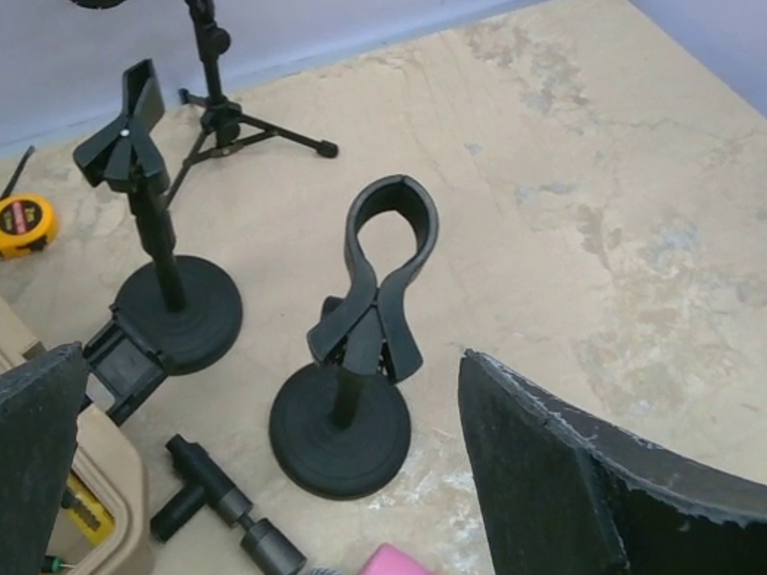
With pixel x growing to the right, is the gripper's x-coordinate larger or smaller than the pink microphone's in the camera image?
smaller
From the wrist camera's view, on which side of the gripper, left or right, could another object sit without sharing the pink microphone's side?
left
